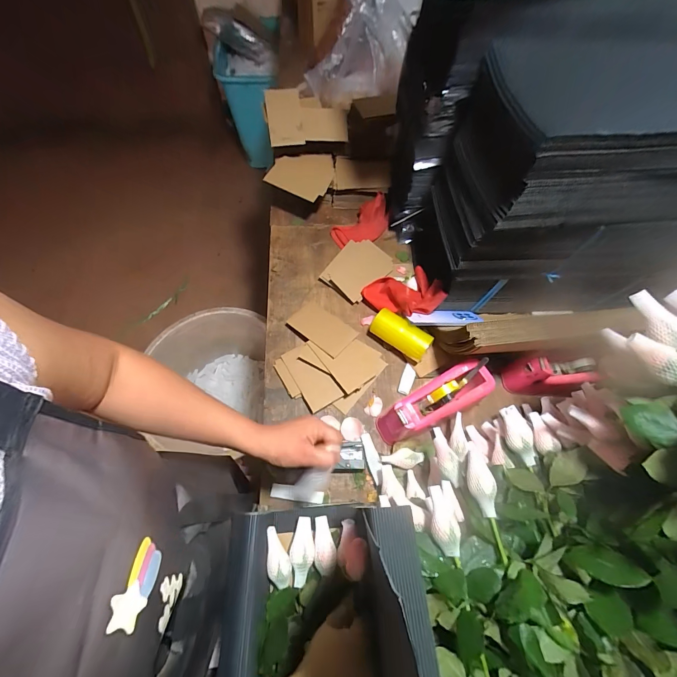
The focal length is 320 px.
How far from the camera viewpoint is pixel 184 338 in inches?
50.95

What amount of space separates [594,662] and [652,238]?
0.585m

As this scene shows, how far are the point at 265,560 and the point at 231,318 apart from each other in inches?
36.12

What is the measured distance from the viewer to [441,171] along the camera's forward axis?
622mm

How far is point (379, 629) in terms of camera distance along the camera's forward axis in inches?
15.38

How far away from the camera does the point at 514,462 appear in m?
0.479

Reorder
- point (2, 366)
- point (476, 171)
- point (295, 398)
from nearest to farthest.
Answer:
point (2, 366)
point (476, 171)
point (295, 398)

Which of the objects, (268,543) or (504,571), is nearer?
(504,571)

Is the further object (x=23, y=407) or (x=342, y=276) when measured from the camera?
(x=342, y=276)

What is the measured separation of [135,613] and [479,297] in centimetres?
66.6

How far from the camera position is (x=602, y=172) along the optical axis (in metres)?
0.379

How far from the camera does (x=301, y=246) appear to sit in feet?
2.594

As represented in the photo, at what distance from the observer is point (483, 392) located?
0.550 m

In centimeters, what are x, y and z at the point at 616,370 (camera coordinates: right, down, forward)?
(47.7, 5.6, 54.6)

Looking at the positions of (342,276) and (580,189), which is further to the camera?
(342,276)

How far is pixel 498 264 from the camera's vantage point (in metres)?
0.539

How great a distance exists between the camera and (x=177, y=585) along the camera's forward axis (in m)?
0.236

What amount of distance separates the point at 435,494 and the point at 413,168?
57.0 centimetres

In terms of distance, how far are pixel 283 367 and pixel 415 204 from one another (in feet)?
1.480

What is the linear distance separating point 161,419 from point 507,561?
455mm

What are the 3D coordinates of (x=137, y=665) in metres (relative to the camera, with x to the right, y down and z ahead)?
(-0.119, 0.194, 0.189)

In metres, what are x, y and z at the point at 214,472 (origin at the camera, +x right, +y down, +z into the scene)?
(-0.190, 0.205, 0.487)

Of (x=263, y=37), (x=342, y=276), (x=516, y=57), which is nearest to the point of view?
(x=516, y=57)
